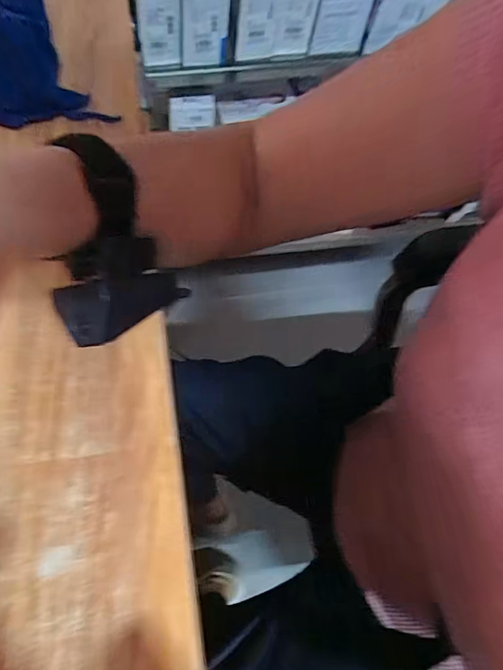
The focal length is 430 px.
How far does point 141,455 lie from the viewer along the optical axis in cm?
20.9

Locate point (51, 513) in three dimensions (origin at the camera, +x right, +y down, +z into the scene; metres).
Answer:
(-0.097, 0.087, 0.186)

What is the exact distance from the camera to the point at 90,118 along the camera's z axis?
33.5 centimetres

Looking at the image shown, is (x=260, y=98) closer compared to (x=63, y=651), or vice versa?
(x=63, y=651)

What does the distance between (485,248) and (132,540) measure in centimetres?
21.4

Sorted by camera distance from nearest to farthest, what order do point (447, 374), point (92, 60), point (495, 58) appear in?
1. point (495, 58)
2. point (447, 374)
3. point (92, 60)

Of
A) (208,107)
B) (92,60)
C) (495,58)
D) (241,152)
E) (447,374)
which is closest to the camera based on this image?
(495,58)

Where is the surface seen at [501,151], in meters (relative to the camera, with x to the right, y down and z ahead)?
(0.101, -0.076, 0.218)

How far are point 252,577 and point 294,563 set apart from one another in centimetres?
9.4

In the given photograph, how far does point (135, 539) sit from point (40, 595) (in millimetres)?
47

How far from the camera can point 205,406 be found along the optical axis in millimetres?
525

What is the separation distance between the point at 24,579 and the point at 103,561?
0.120ft

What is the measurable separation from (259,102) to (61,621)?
0.958 metres

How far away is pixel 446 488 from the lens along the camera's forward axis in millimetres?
249

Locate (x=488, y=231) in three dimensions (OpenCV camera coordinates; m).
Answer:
(0.103, -0.045, 0.231)

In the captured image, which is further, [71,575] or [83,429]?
[83,429]

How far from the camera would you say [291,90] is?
0.931 meters

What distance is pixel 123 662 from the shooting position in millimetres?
162

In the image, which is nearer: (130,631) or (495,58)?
(130,631)

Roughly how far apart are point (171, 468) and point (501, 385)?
0.514 feet

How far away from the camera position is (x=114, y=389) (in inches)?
8.86

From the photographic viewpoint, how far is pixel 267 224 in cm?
30.1

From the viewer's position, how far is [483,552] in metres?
0.222
